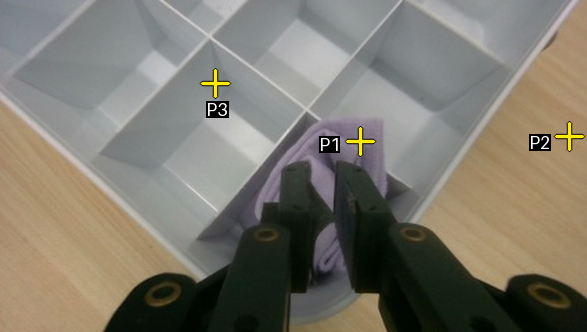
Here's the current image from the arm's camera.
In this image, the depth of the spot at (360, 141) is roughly 108 millimeters.
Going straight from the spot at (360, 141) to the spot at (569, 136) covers 180 millimeters.
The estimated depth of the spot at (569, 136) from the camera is 196 millimeters.
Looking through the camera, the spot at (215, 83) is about 179 millimeters away.
